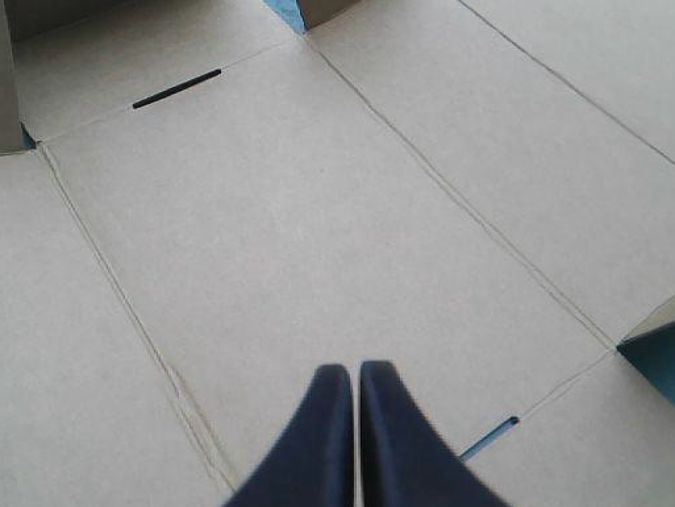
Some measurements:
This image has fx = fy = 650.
<question>Work out whether the surface at (334, 88) or the surface at (395, 302) is the more distant one.</question>
<answer>The surface at (334, 88).</answer>
<question>Compare the surface at (599, 402) with the surface at (533, 19): which one is closer to the camera?</question>
<answer>The surface at (599, 402).</answer>
<question>Find the real distance, not the image one, between the surface at (599, 402) and the surface at (334, 88). In mm, please. A rough figure will do.</question>
<answer>236 millimeters.</answer>
<question>Let me check the distance from the surface at (87, 223) to the surface at (482, 220). In mm, please. A rough figure will do.</question>
<answer>211 millimeters.</answer>
